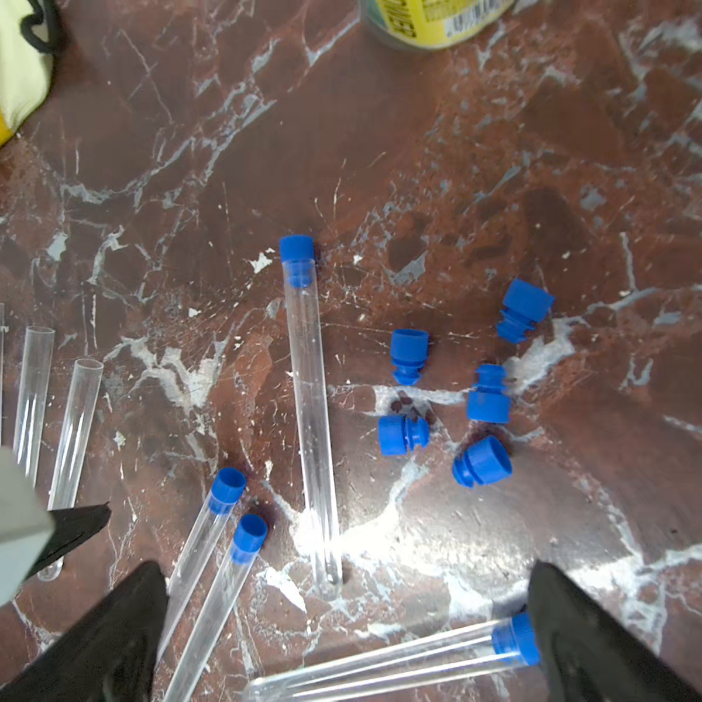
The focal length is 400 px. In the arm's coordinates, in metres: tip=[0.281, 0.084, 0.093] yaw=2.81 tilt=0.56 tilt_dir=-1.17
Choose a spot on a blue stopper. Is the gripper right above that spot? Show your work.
Blue stopper: pixel (529, 303)
Going straight down, the gripper lands at: (421, 464)
Error right in the picture ~ 0.041 m
Error up in the picture ~ 0.065 m
Picture right, in the arm's axes = (cos(yaw), sin(yaw)) = (cos(2.81), sin(2.81)) = (-0.946, 0.326)
Picture up, in the arm's axes = (-sin(yaw), cos(yaw)) = (-0.326, -0.946)
Move = error right * picture right + error up * picture up = 0.041 * (-0.946, 0.326) + 0.065 * (-0.326, -0.946) = (-0.060, -0.048) m
Target = tip + move = (0.281, 0.084) + (-0.060, -0.048) = (0.221, 0.036) m
Length of the move = sqrt((-0.060)**2 + (-0.048)**2) = 0.077 m
Lined up (within 0.02 m)? 0.077 >= 0.02, so no
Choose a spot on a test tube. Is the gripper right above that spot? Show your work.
Test tube: pixel (303, 317)
Going straight down, the gripper lands at: (421, 464)
Error right in the picture ~ -0.055 m
Error up in the picture ~ 0.060 m
Picture right, in the arm's axes = (cos(yaw), sin(yaw)) = (cos(2.81), sin(2.81)) = (-0.946, 0.326)
Picture up, in the arm's axes = (-sin(yaw), cos(yaw)) = (-0.326, -0.946)
Move = error right * picture right + error up * picture up = -0.055 * (-0.946, 0.326) + 0.060 * (-0.326, -0.946) = (0.032, -0.075) m
Target = tip + move = (0.281, 0.084) + (0.032, -0.075) = (0.313, 0.009) m
Length of the move = sqrt(0.032**2 + (-0.075)**2) = 0.082 m
Lined up (within 0.02 m)? 0.082 >= 0.02, so no
